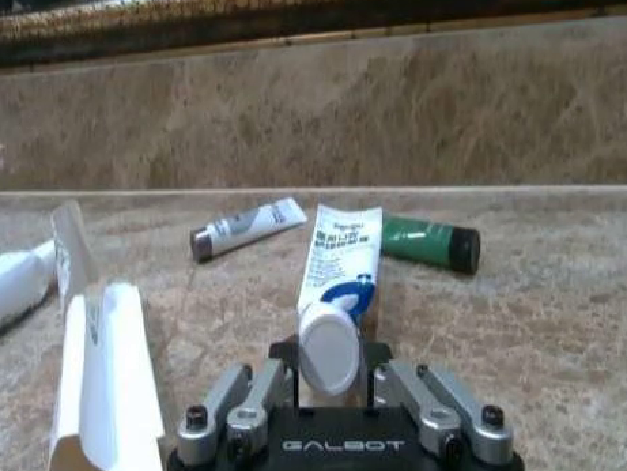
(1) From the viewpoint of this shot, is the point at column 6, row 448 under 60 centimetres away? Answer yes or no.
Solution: Yes.
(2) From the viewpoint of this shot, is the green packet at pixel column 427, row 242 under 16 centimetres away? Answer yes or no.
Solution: No.
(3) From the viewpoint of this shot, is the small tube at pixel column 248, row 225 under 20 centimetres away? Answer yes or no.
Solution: No.
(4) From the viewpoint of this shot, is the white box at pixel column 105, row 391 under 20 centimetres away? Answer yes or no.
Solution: No.
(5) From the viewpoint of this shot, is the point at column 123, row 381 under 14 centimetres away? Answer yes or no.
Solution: No.
